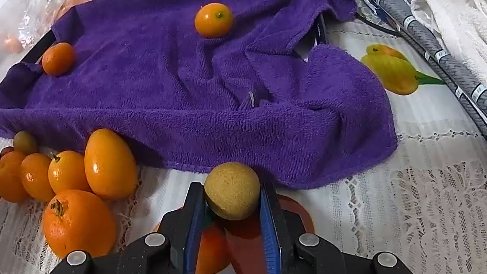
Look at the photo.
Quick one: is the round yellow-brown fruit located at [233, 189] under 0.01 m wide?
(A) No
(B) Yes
(A)
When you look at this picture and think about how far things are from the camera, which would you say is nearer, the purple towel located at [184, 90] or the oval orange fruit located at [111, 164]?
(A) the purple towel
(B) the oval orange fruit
(B)
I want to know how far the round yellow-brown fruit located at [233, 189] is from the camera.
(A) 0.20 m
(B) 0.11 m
(B)
